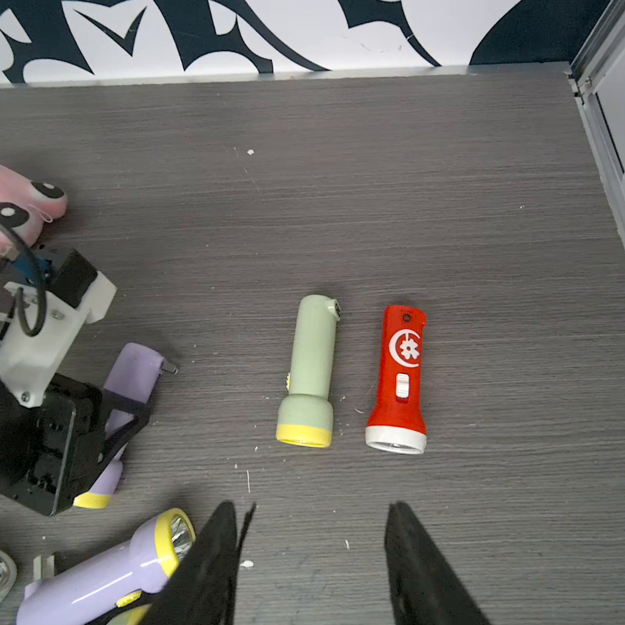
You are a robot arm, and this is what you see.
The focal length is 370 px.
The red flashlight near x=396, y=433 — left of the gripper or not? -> No.
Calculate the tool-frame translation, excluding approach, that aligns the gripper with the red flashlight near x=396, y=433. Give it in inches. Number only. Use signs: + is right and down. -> 2, 5
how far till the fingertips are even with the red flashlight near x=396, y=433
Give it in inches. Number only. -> 6
